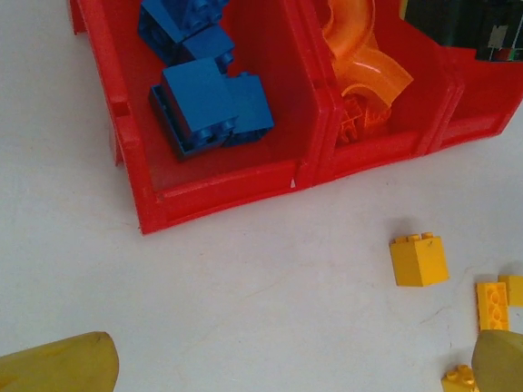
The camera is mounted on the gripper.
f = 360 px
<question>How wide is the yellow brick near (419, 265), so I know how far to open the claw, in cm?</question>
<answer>4.3 cm wide.</answer>
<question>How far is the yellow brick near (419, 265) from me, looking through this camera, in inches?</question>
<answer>The yellow brick near (419, 265) sits about 11.6 in away.</answer>
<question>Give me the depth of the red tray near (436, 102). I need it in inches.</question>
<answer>Maybe 11.1 in.</answer>
